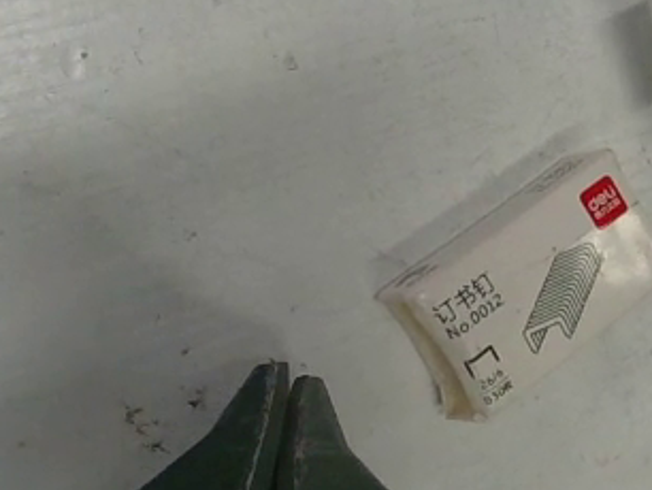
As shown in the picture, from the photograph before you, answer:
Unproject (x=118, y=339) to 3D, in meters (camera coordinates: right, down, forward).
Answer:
(-0.037, 0.017, 0.148)

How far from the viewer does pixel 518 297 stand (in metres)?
0.158

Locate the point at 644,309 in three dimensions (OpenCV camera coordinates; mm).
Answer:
(74, 15, 193)

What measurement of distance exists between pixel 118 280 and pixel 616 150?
4.37 inches

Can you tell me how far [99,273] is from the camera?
0.146 m

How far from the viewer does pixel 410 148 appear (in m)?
0.166

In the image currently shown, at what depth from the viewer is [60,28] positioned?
0.140m

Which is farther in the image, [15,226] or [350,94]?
[350,94]

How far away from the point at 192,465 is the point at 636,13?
14.2cm

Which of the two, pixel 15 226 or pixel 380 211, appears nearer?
pixel 15 226

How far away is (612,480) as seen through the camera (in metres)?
0.195

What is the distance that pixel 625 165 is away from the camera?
0.187 m

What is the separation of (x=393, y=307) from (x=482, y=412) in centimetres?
2.6

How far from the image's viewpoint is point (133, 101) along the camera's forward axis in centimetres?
14.5

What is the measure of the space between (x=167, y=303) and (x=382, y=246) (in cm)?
4.4

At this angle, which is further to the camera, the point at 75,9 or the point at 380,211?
the point at 380,211

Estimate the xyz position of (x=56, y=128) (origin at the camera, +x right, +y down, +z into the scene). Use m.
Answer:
(-0.045, -0.019, 0.141)

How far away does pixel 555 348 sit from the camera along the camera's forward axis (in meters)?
0.162

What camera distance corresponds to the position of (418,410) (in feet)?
0.567

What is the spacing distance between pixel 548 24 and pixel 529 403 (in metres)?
0.081

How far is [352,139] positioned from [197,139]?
0.030m
